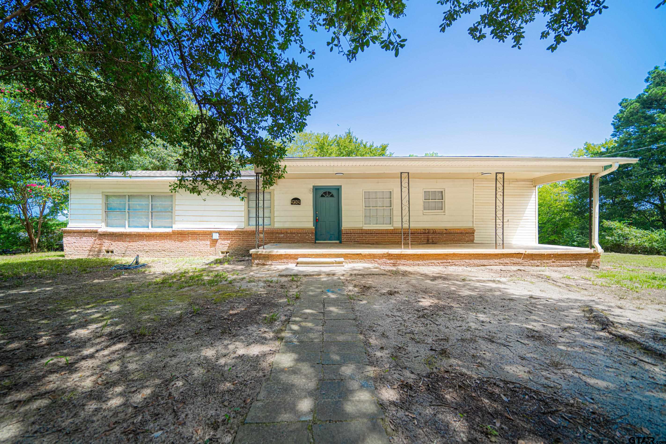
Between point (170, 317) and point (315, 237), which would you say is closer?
point (170, 317)

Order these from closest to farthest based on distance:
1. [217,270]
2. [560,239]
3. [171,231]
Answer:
[217,270]
[171,231]
[560,239]

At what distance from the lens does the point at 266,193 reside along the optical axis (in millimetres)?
9516

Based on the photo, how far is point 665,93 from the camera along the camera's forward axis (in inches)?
558

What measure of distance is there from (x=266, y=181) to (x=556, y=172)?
8734mm

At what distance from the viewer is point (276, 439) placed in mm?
1357

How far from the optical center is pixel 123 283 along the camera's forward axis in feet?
17.5

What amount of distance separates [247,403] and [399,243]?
27.4ft

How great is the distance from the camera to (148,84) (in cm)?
404

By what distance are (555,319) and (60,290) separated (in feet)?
28.1

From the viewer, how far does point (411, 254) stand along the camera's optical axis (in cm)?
704

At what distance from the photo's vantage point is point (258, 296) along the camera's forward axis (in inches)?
170

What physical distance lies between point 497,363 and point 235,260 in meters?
7.85

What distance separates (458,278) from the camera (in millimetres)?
5727

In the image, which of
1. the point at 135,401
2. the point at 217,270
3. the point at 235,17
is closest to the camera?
the point at 135,401

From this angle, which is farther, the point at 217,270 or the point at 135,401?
the point at 217,270

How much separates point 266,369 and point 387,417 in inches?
42.6

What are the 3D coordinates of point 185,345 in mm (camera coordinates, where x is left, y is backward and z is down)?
(1574, -2566, 1322)

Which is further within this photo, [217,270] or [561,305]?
[217,270]

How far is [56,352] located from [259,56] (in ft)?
15.8

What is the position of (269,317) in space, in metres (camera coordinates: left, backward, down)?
(0.88, -3.33, 1.32)

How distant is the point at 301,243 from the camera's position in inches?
364

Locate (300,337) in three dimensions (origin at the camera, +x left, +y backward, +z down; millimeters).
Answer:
(365, -2695, 1294)
